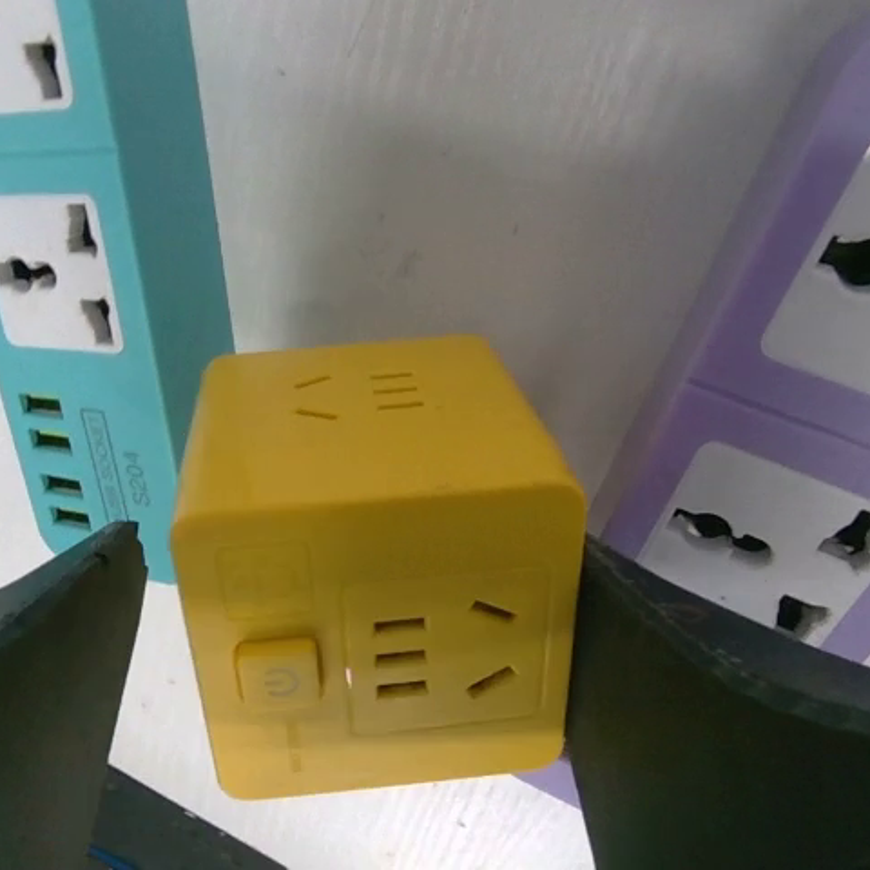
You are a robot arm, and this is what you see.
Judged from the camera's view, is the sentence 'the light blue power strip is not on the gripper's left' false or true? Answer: false
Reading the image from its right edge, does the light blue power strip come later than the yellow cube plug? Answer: yes
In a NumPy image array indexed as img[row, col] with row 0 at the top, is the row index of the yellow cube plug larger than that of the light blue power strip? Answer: yes
